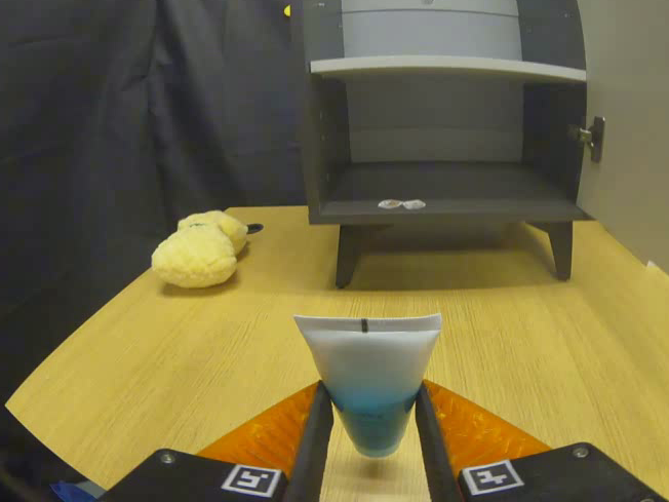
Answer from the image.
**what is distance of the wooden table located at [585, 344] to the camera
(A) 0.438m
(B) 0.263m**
B

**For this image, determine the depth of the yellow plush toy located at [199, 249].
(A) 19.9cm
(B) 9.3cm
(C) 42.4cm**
C

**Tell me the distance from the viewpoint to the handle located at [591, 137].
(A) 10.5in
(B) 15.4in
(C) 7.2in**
A

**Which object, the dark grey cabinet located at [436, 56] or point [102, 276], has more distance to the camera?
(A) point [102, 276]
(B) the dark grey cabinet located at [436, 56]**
A

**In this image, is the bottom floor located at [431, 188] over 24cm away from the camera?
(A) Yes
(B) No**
A

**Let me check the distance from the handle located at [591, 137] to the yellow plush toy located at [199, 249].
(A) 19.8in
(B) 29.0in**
A

